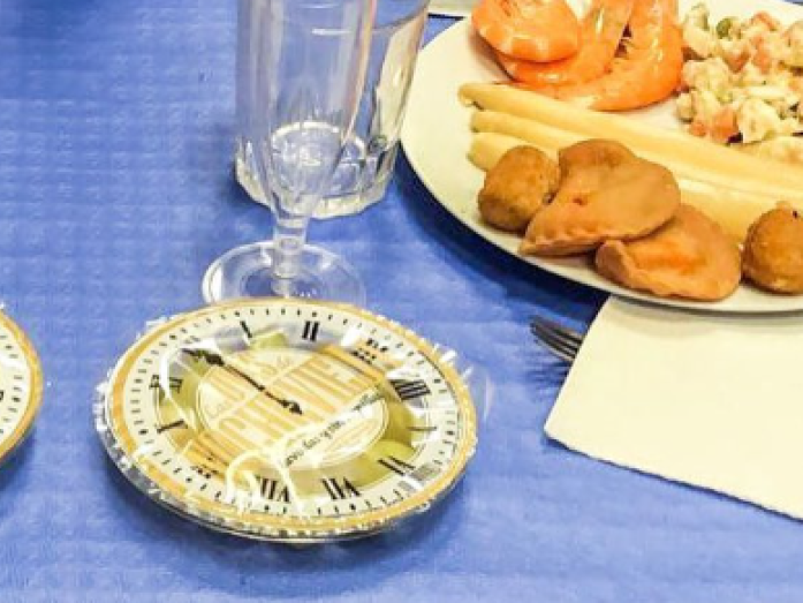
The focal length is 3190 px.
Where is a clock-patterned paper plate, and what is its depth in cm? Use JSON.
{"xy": [286, 419], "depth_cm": 118.6}
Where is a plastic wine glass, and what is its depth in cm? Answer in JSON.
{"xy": [298, 105], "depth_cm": 127.2}
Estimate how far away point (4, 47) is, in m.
1.39
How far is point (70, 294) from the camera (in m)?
1.25
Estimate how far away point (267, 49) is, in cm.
126.4
